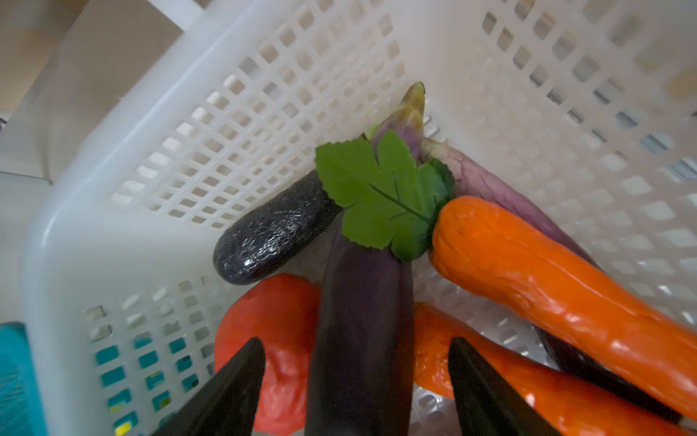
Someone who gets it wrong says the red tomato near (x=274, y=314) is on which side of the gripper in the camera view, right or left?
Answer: Right
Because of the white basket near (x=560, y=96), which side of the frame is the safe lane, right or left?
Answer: Left
